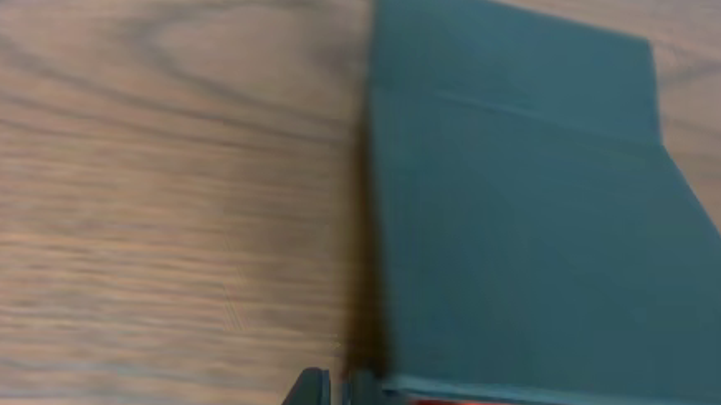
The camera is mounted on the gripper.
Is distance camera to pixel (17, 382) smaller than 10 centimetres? no
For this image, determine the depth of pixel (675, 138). 37 centimetres
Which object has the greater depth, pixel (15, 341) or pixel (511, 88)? pixel (511, 88)
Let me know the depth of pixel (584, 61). 36 centimetres
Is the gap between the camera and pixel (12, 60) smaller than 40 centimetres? yes
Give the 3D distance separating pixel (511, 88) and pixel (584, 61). 6 centimetres
